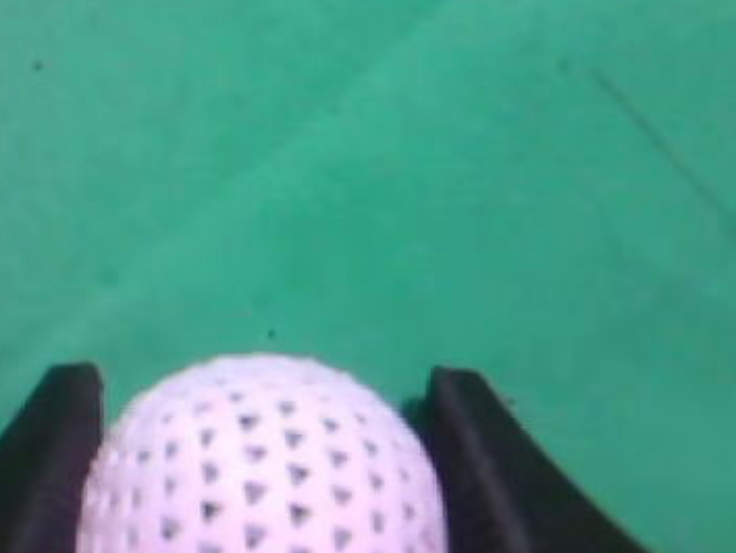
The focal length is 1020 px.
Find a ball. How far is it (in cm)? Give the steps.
Pixel: (263, 541)
Edge pixels: (77, 536), (448, 536)
Size in pixels = 448 − 77 = 371 px
Actual size ≈ 3.5 cm
Depth = focal length × actual size ÷ size in pixels = 1020 × 3.5 ÷ 371 = 9.6 cm
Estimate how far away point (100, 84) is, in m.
0.117
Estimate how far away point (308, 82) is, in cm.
11.7
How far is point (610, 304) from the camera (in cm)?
12.0
